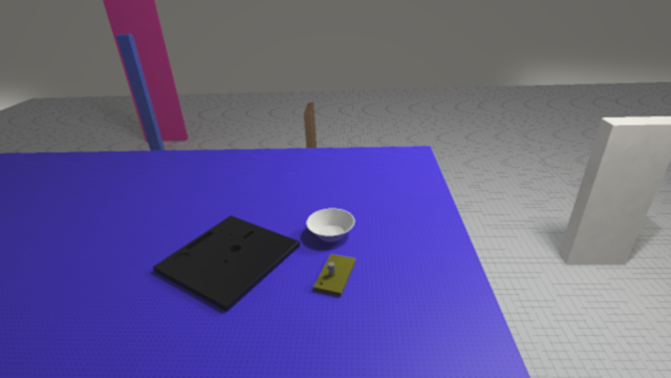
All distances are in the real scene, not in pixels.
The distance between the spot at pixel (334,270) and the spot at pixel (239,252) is 202 millimetres.
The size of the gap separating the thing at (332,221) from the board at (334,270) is 36 millimetres.
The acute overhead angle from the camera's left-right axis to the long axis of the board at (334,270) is 72 deg.
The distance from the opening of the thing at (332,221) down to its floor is 31 millimetres.
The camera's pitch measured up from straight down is 61 deg.
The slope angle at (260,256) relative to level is 0 deg.
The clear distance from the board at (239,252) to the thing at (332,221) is 32 millimetres.
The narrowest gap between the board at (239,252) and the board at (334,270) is 76 millimetres.
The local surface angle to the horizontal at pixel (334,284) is 0 deg.
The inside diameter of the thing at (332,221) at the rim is 100 millimetres.
